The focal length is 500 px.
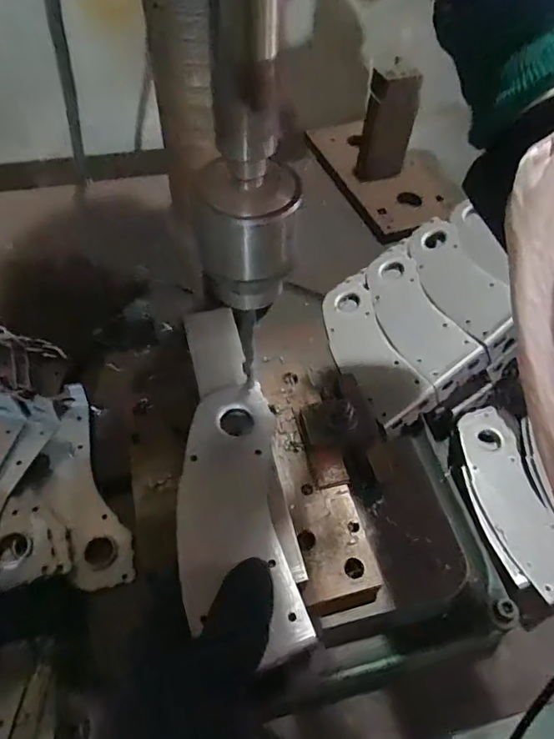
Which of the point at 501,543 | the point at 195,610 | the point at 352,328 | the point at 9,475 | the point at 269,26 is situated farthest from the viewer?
the point at 352,328

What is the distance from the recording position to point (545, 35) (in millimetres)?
228

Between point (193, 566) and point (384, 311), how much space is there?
0.349 metres

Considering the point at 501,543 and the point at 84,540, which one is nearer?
the point at 84,540

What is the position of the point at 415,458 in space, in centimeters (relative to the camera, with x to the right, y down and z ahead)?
(12.8, 8.2, 46.5)

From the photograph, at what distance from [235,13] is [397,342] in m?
0.389

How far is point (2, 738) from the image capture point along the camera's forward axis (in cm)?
36.9

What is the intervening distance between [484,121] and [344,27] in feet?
3.388

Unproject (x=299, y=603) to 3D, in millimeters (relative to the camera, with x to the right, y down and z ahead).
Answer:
(13, 130, 279)

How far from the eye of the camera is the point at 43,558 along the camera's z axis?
1.233 ft

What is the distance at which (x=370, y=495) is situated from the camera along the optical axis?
44.1 cm

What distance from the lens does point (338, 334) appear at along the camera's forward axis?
0.545 m

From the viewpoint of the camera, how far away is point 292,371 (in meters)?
0.501

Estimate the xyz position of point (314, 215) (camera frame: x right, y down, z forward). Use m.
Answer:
(0.062, -0.256, 0.837)

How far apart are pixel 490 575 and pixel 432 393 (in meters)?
0.166

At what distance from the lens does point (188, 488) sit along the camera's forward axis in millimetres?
315

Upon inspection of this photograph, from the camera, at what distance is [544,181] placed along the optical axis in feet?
0.747

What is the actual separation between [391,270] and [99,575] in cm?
41.8

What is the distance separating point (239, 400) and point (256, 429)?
25 millimetres

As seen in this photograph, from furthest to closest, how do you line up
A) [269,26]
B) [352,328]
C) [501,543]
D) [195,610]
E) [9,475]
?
[352,328]
[501,543]
[9,475]
[195,610]
[269,26]

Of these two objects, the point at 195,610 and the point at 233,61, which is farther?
the point at 195,610

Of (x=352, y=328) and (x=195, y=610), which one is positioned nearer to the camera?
(x=195, y=610)

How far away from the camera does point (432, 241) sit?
0.573m
